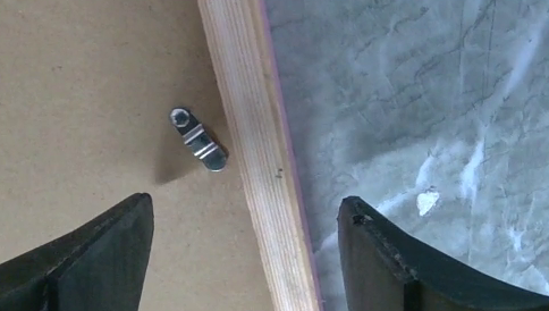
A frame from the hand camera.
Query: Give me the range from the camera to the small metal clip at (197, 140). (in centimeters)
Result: around 15.8 centimeters
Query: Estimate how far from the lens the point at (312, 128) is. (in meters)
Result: around 0.161 meters
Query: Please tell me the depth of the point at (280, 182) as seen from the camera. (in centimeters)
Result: around 15.9 centimeters
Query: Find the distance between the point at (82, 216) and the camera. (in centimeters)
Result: around 17.9 centimeters
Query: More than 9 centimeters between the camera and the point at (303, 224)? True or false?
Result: true
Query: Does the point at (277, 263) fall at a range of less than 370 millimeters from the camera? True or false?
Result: true
